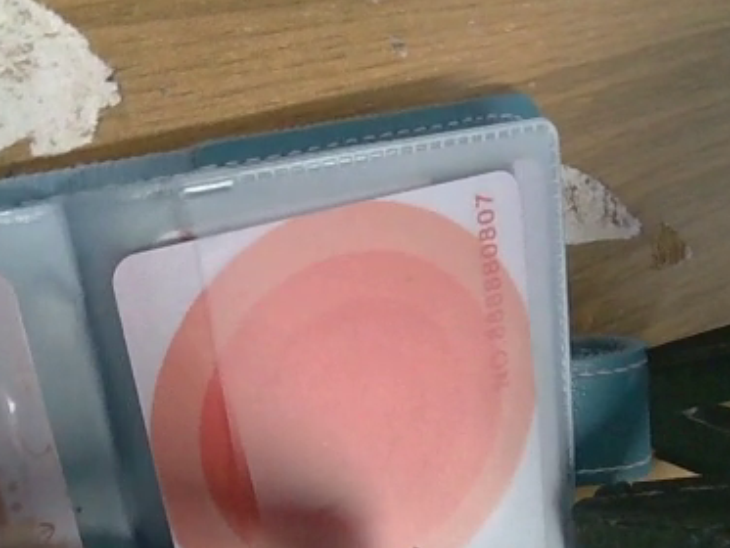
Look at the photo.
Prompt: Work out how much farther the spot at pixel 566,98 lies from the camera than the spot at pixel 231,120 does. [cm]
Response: Roughly 3.6 centimeters

